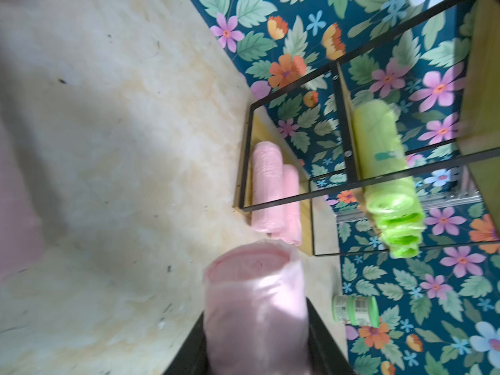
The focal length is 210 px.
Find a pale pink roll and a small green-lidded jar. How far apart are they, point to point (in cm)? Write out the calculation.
Pale pink roll: at (267, 219), depth ≈ 30.7 cm
Small green-lidded jar: at (354, 310), depth ≈ 54.2 cm
Difference in the image plane ≈ 34.4 cm
Depth difference = 54.2 − 30.7 = 23.5 cm
Total distance = √(difference in the image plane² + depth difference²) = √(34.4² + 23.5²) = 41.7 cm
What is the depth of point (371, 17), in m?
0.365
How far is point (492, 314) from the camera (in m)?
0.551
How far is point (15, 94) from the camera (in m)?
0.147
